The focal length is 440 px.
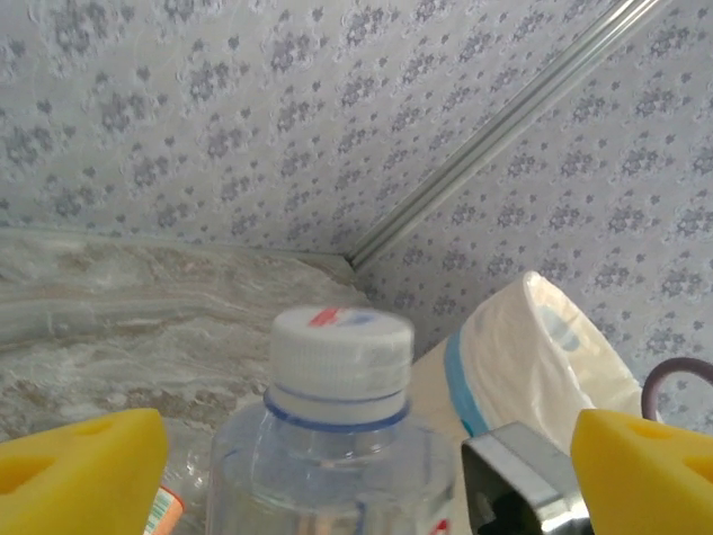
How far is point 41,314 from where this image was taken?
41.9 cm

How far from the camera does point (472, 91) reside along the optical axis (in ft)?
2.17

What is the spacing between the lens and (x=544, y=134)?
0.73 metres

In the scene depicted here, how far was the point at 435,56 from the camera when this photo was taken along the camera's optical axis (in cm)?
56.0

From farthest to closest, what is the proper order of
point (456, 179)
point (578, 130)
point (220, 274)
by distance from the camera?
1. point (456, 179)
2. point (578, 130)
3. point (220, 274)

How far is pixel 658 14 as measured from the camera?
63.5 centimetres

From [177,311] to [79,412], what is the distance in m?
0.16

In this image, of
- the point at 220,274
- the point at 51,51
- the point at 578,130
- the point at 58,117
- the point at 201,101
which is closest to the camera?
the point at 51,51

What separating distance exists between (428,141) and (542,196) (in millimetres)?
210

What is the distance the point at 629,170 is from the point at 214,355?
64.2cm

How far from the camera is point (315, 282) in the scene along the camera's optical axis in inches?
30.06

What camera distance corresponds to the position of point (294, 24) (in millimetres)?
430

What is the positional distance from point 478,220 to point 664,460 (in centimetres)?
75.6

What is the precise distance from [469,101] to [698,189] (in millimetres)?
344

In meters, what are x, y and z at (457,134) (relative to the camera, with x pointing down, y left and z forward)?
(-0.224, -0.171, 0.743)

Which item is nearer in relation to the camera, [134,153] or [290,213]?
[134,153]

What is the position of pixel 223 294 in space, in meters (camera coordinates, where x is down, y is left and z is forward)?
(0.037, 0.179, 0.598)

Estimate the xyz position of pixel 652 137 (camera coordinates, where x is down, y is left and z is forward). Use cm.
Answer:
(-19.0, -43.3, 63.5)

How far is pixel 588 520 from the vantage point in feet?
0.38

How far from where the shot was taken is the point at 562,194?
708 millimetres

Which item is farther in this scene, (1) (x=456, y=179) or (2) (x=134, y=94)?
(1) (x=456, y=179)

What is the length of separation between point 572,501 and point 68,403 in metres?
0.42

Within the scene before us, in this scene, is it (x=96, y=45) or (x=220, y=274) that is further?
(x=220, y=274)
